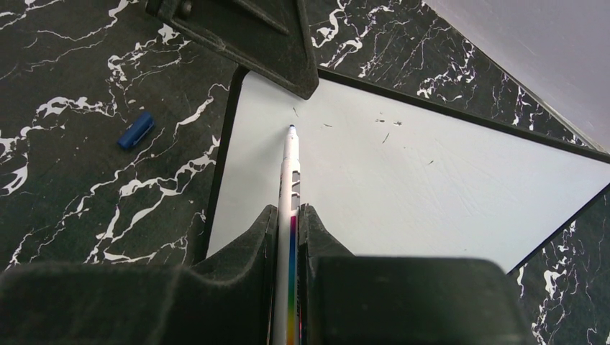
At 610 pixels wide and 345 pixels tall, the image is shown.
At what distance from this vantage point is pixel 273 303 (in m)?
0.11

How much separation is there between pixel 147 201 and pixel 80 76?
14.5 cm

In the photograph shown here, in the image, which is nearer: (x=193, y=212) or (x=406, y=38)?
(x=193, y=212)

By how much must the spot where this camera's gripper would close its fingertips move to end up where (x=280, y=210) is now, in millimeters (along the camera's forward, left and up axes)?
(-9, 3, 2)

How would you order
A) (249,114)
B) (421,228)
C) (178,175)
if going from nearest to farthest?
(249,114) → (421,228) → (178,175)

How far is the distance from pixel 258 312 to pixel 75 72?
1.140ft

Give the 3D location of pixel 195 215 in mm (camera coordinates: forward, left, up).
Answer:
(310, 110, -40)

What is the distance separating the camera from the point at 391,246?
10.84 inches

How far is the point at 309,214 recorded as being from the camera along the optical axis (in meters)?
0.13

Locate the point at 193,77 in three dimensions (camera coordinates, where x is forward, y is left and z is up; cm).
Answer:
(35.0, 12.6, 11.0)

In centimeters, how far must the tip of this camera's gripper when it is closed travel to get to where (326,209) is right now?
9.6

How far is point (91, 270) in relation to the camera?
34mm

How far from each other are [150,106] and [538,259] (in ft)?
1.80

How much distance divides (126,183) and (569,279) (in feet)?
1.97

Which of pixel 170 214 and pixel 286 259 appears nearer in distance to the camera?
pixel 286 259

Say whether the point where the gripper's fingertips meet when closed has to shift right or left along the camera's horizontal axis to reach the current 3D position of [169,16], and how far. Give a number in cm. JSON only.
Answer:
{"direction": "left", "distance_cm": 4.7}

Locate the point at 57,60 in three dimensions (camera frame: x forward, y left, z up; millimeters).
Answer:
(307, 248, 116)

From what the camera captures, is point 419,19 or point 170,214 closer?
point 170,214

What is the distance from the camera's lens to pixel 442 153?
0.22 metres

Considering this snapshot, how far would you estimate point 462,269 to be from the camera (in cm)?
3.4

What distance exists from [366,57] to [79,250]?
41.0 cm

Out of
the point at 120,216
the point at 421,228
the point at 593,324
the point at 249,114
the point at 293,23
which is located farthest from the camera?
the point at 593,324

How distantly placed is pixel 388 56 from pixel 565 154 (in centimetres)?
29.2

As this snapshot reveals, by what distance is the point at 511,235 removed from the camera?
0.28 m

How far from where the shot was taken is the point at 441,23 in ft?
1.71

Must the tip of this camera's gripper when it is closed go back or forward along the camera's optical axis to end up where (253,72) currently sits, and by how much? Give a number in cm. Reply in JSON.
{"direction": "forward", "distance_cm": 2.2}

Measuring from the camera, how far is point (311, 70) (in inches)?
6.44
